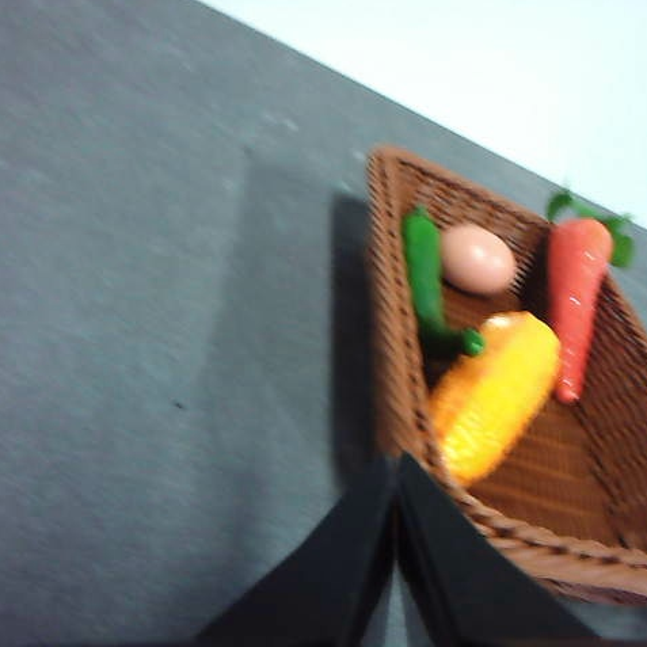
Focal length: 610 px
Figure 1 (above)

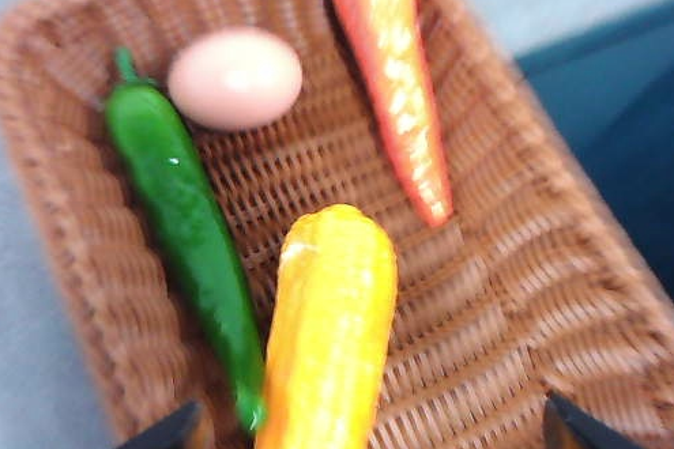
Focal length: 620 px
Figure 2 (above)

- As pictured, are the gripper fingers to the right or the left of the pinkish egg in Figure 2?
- right
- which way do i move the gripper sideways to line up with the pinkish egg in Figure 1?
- right
